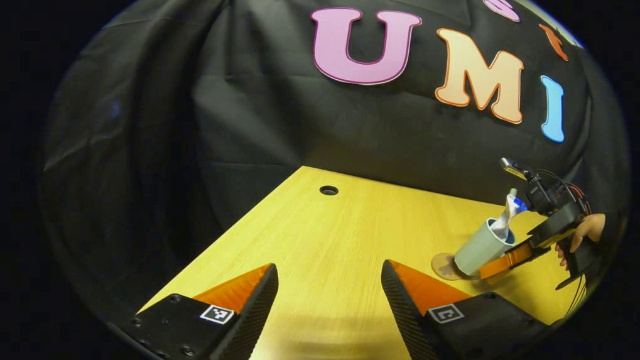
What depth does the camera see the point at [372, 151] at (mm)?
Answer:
Approximately 598 mm.
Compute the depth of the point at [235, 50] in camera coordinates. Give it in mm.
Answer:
It's roughly 482 mm from the lens.
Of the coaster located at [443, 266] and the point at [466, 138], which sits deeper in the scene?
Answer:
The point at [466, 138] is further away.
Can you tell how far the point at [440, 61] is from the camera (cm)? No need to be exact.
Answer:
Looks like 40 cm.
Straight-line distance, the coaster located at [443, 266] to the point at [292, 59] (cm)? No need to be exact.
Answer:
Close to 72 cm.
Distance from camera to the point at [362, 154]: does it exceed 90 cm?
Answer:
nope
